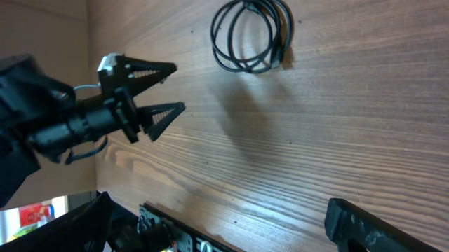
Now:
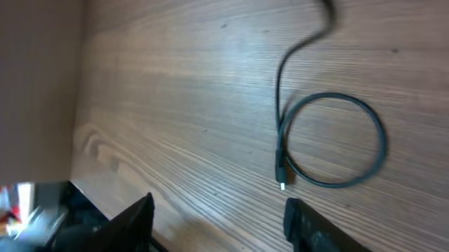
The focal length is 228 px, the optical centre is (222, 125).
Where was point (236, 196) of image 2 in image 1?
[221, 159]
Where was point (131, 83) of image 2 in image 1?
hidden
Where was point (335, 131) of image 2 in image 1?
[276, 89]
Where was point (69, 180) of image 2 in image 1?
[96, 190]
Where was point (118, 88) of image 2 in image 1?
hidden
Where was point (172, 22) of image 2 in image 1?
[155, 37]
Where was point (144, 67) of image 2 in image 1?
hidden
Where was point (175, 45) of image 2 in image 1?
[160, 54]
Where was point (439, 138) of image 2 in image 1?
[336, 75]
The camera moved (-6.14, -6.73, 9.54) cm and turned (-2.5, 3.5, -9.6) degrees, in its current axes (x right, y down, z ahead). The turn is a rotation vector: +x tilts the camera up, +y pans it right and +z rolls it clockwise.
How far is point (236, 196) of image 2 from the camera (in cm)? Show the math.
In image 1: (221, 159)
Lens distortion: small
Without the rotation = (221, 159) rotated by (2.5, -3.5, 9.6) degrees = (202, 147)
Parallax in y = 147 - 196 = -49 px
Pixels from centre = 147 - 125 = 22 px
Depth = (focal length * move down - pixels from centre * move ahead) / parallax = (228 * (-6.73) - 22 * 9.54) / (-49) = (-1534.44 - 209.88) / (-49) = -1744.32 / (-49) = 35.6 cm
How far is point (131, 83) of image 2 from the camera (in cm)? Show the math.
In image 1: hidden, so can't triangulate
Depth by eye ≈ 55.6 cm
